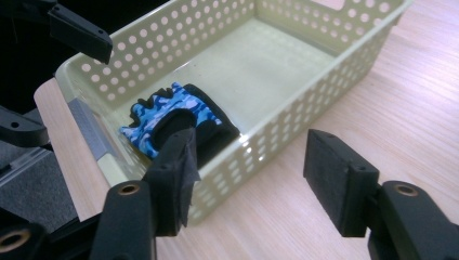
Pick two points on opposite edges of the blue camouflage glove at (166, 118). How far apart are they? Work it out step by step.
True size ~ 8.9 cm
Edges: (127, 138), (202, 101)
Size in pixels = sqrt((202 - 127)**2 + (138 - 101)**2) = 84 px
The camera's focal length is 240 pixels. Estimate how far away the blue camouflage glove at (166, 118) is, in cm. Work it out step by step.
Depth = focal length * true size / size in pixels = 240 * 8.9 / 84 = 25.4 cm
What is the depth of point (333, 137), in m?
0.09
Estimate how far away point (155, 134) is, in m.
0.24
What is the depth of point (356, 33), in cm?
26.6
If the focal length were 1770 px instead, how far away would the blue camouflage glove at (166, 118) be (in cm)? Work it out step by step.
Depth = focal length * true size / size in pixels = 1770 * 8.9 / 84 = 187.5 cm
